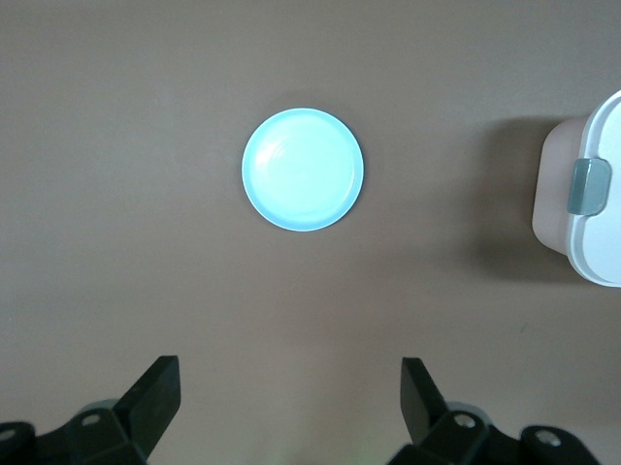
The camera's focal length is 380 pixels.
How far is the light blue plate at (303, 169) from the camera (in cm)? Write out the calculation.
Real size ≈ 18.5 cm
Edge pixels: (302, 108), (302, 231)
Size in pixels = 231 - 108 = 123 px
Distance from the camera = focal length × real size / size in pixels = 380 × 18.5 / 123 = 57.2 cm
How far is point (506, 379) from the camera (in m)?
0.64
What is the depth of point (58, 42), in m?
0.57
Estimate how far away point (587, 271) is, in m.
0.45
